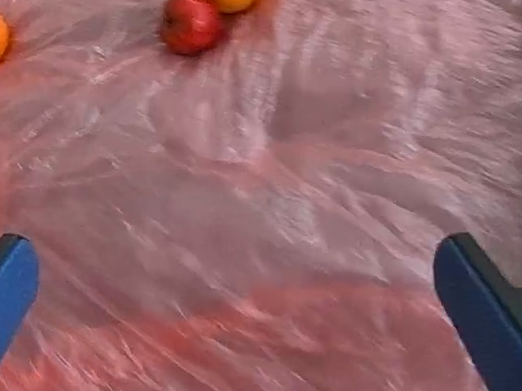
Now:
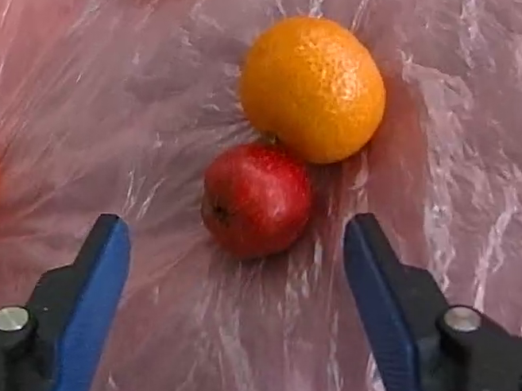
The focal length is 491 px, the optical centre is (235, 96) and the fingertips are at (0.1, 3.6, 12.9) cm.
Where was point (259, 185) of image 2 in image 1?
[190, 5]
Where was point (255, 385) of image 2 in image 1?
[182, 109]
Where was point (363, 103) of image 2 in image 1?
out of view
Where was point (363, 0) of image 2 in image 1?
out of view
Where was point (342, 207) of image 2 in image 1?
[235, 33]
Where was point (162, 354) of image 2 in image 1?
[127, 100]
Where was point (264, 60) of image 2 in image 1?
out of view
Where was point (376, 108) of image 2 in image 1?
out of view
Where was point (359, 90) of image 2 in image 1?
out of view
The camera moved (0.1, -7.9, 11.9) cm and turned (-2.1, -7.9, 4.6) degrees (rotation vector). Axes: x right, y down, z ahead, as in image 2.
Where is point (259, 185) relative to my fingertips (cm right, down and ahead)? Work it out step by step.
Same point in image 1: (190, 5)
Lens distortion: small
Corrected for the turn = (190, 5) rotated by (2.1, 7.9, -4.6) degrees = (250, -12)
Disparity in y = -12 − 185 = -197 px
Pixels from centre = -12 − 96 = -108 px
Depth = (focal length × move down − pixels from centre × move ahead) / disparity = (491 × (-7.9) − (-108) × 11.9) / (-197) = (-3878.9 − (-1285.2)) / (-197) = -2593.7 / (-197) = 13.2 cm
Right of the camera = (x − centre x) × depth / focal length = (259 − 235) × 13.2 / 491 = 0.6 cm
Down from the camera = (y − centre y) × depth / focal length = (185 − 96) × 13.2 / 491 = 2.4 cm
Offset = (right, down, depth) − fingertips = (0.6, 2.4, 13.2) − (0.1, 3.6, 12.9) = (0.5, -1.2, 0.3) cm
Between the fingers? maybe
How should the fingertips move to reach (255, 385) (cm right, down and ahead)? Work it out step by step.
Same point in image 1: (182, 109)
Lens distortion: too large to triangulate
Depth by eye ≈ 11.1 cm
Right of the camera ≈ 0.5 cm
Down from the camera ≈ 7.5 cm
Offset = (right, down, depth) − fingertips = (0.5, 7.5, 11.1) − (0.1, 3.6, 12.9) = (0.4, 3.9, -1.8) cm
Between the fingers? no
